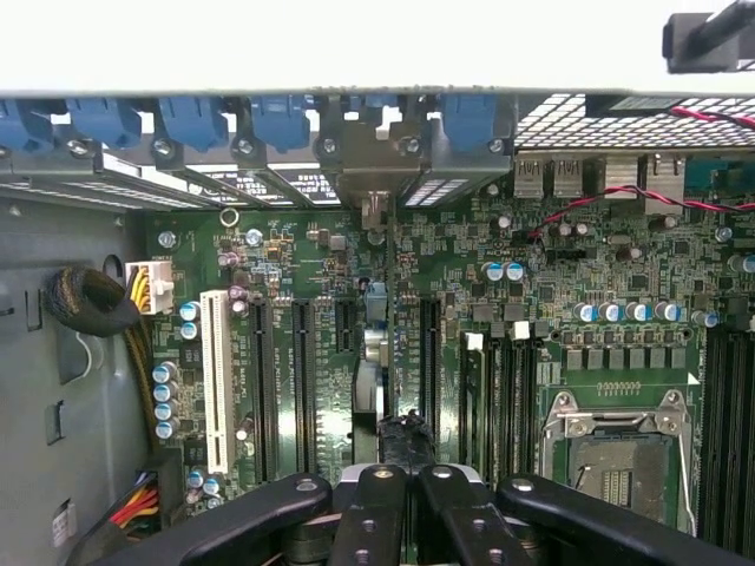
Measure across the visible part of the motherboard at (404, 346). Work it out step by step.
Physical span ~ 27.3 cm
Endpoints: (155, 337), (705, 358)
Span in the image = sqrt((705 - 155)**2 + (358 - 337)**2) = 550 px
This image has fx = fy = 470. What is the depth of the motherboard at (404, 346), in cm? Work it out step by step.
Depth = focal length * physical span / span in the image = 470 * 27.3 / 550 = 23.3 cm
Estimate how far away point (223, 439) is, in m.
0.218
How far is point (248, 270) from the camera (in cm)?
22.3
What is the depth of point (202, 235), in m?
0.221
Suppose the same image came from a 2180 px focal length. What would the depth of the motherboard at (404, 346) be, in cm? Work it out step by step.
Depth = focal length * physical span / span in the image = 2180 * 27.3 / 550 = 108.2 cm
